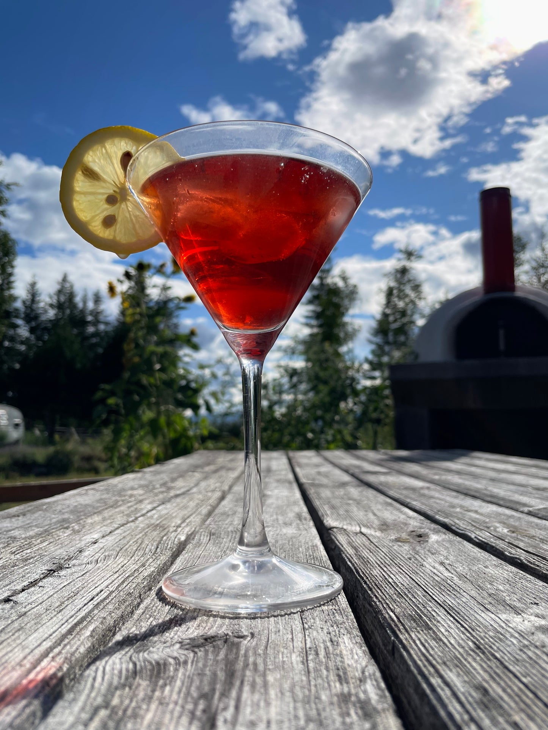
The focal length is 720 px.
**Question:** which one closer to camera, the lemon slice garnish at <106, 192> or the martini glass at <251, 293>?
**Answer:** the martini glass

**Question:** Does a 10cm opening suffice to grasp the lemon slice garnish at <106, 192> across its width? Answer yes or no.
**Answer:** yes

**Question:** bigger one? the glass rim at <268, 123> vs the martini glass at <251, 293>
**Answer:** the martini glass

